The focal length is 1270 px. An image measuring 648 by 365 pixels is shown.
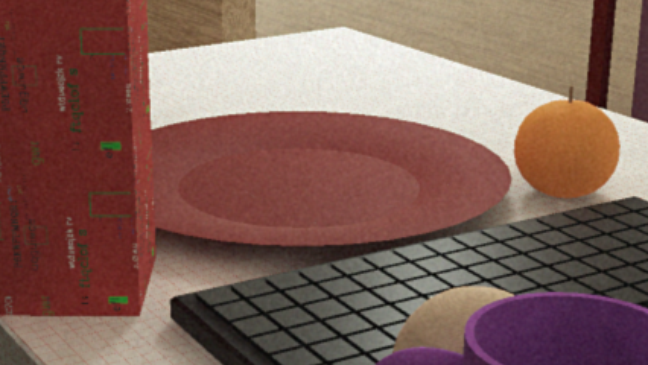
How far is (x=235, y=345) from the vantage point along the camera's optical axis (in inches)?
22.00

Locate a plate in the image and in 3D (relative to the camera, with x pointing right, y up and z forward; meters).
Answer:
(318, 178), at (-0.004, 0.002, 0.808)

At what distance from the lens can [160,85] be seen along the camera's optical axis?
40.99 inches

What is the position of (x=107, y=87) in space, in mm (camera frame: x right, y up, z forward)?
(-100, 44, 580)

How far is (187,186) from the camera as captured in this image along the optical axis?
79.2 centimetres

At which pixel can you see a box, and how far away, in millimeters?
(63, 76), 578 millimeters

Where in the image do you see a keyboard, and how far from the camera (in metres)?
(368, 298), 0.602 metres

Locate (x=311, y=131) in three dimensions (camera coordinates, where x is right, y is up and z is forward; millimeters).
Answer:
(-9, 36, 886)

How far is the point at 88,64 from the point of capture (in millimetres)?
576

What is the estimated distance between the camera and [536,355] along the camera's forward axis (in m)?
0.453

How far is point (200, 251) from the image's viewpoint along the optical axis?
70.0cm

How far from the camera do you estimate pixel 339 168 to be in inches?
32.64

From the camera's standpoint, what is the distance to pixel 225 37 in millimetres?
2411
